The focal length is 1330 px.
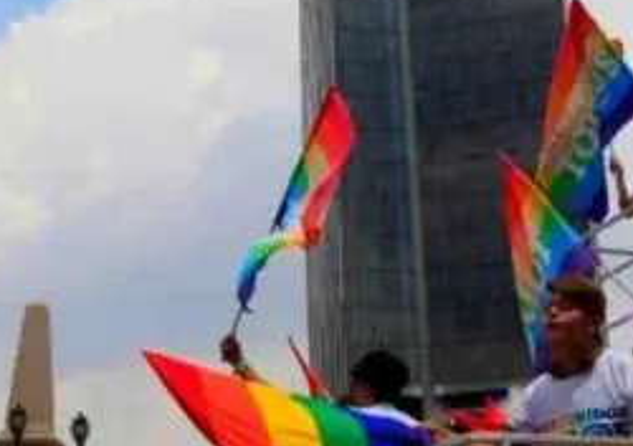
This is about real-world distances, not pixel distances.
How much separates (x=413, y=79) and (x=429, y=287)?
11068mm

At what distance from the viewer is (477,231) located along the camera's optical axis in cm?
6667

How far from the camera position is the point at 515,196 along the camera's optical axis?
908 cm

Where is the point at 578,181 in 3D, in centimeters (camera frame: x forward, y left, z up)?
(967, -192, 30)

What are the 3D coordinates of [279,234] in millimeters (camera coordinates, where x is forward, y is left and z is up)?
(8737, 235, -71)

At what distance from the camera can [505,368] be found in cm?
6601

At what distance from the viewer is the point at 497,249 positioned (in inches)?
2589

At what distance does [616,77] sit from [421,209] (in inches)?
2283

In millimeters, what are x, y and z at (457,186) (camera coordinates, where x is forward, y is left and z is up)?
(67912, -7194, 1875)

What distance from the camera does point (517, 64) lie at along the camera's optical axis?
67.8 meters

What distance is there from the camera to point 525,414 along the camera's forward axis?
4453mm

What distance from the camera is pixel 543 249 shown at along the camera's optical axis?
858 cm

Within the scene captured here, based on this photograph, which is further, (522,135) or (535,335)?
(522,135)

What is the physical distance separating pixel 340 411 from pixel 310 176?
17.2 feet

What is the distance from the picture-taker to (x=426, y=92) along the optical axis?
2723 inches

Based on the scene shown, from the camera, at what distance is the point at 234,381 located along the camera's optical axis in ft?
12.7

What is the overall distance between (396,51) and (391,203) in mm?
8671

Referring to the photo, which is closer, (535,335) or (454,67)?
(535,335)

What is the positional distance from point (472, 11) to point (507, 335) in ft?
55.9

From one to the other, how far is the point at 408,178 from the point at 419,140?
2.08 meters
